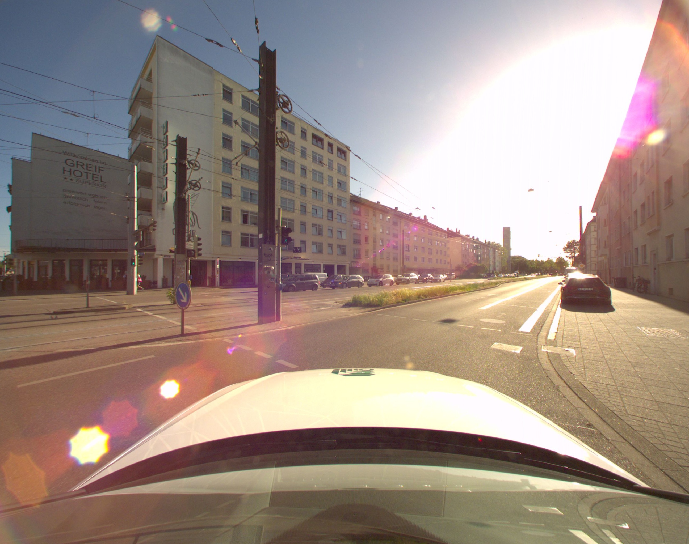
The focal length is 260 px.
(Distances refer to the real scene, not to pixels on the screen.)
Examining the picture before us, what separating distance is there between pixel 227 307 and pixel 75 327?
456cm

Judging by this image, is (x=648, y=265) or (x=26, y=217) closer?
(x=648, y=265)

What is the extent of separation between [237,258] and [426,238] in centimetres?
5513

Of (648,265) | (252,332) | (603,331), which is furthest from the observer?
(648,265)

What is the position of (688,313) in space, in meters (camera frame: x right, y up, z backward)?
(12.16, -1.53, -9.25)

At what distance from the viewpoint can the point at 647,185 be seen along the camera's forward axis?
17716 mm

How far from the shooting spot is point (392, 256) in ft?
193

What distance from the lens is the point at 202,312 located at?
31.3ft

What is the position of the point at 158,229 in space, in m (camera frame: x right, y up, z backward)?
(-18.66, 4.00, -25.26)

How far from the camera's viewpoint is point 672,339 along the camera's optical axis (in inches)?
229

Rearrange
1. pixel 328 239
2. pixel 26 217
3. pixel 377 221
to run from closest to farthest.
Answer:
pixel 26 217
pixel 328 239
pixel 377 221

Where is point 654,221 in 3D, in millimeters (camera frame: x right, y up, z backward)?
(19280, 3070, -16307)

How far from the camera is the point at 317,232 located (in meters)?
41.0

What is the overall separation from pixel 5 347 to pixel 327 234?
38222 millimetres

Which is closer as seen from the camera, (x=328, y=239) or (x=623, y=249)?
(x=623, y=249)

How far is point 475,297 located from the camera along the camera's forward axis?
15.6m

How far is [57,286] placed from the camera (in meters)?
23.9

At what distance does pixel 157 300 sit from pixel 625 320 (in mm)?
20856

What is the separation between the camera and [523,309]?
36.3 ft

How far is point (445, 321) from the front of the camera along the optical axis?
25.7ft

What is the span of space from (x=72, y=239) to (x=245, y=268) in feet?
60.5

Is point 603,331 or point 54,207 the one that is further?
point 54,207

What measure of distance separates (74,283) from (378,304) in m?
29.8
